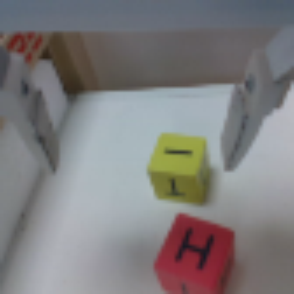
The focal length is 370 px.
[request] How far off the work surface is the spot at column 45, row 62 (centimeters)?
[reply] 5.4
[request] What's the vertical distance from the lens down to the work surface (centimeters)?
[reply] 22.6
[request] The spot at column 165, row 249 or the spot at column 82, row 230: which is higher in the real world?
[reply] spot at column 165, row 249
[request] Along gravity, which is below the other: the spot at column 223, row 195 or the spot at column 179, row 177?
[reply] spot at column 223, row 195
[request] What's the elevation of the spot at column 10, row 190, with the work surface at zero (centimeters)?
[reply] 2.4
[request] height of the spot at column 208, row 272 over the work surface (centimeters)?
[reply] 3.4
